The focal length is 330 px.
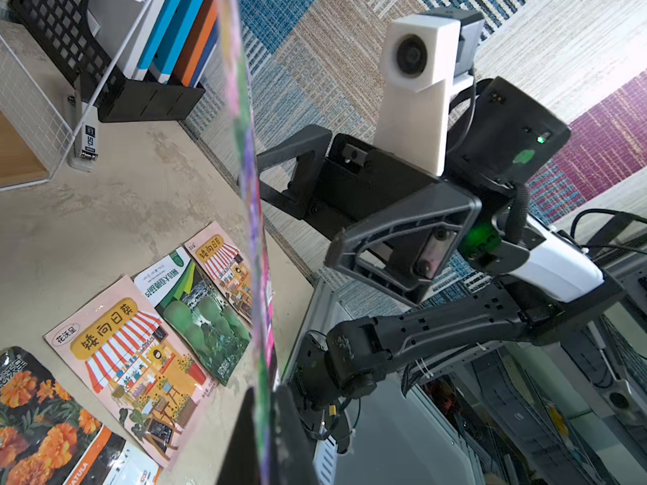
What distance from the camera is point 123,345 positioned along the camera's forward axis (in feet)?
1.100

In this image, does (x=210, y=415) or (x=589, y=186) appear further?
(x=589, y=186)

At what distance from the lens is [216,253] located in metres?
0.543

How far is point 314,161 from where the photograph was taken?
217 mm

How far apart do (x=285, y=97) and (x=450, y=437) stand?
809 mm

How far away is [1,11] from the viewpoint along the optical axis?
43.9 cm

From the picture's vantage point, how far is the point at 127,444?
0.964 feet

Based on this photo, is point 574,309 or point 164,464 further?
point 574,309

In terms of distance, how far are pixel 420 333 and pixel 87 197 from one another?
49.0 centimetres

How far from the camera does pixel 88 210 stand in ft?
1.266

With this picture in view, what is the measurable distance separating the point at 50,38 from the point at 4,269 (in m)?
0.432

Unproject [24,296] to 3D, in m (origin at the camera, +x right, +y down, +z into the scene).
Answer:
(-0.291, 0.050, 0.280)

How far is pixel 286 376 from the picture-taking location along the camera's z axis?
52.1 centimetres

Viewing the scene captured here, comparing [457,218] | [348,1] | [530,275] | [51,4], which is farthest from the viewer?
[348,1]

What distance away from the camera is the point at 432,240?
184mm

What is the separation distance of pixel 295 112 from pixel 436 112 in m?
0.560

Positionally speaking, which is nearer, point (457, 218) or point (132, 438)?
point (457, 218)

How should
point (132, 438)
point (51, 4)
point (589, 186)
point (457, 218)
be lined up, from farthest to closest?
point (589, 186)
point (51, 4)
point (132, 438)
point (457, 218)

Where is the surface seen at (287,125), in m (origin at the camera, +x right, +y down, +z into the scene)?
(-0.084, -0.247, 0.717)

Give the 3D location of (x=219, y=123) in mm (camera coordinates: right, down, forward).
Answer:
(-252, -267, 740)

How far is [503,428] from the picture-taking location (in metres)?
1.446

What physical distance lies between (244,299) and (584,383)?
1.694 ft

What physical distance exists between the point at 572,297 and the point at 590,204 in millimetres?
315
